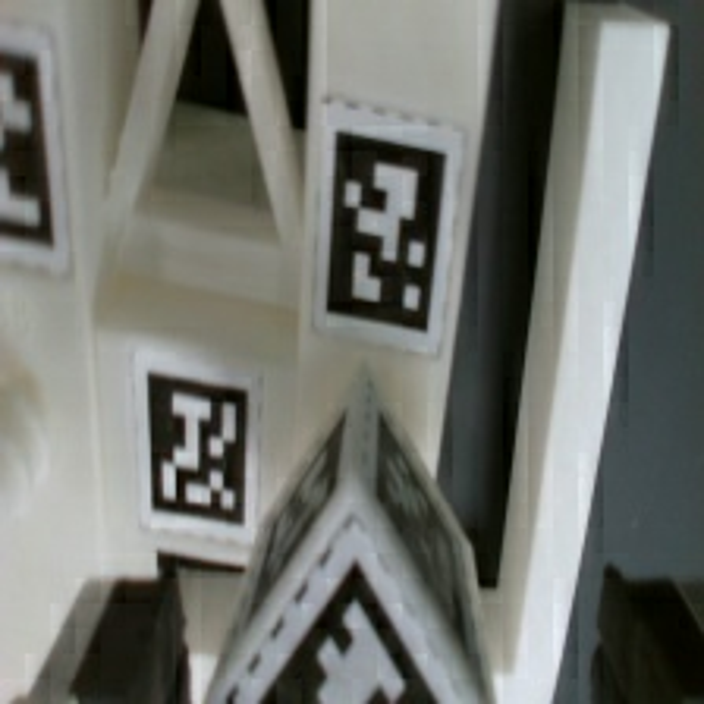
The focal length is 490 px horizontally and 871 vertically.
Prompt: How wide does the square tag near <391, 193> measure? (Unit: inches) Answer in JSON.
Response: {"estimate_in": 0.9}

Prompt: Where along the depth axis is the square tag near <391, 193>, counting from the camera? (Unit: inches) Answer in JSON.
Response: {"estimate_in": 3.4}

